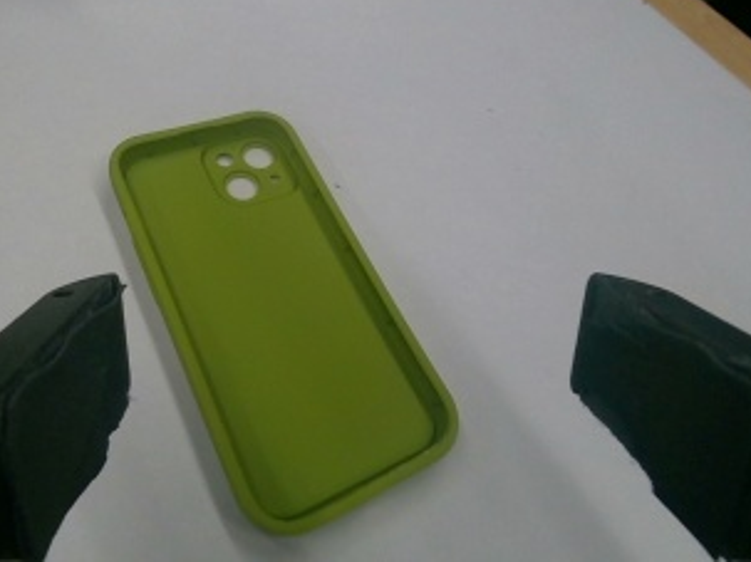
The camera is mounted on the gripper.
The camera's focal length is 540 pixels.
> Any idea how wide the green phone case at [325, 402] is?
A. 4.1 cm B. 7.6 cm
B
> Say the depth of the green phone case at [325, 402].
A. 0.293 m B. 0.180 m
B
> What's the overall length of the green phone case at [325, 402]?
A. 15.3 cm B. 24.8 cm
A
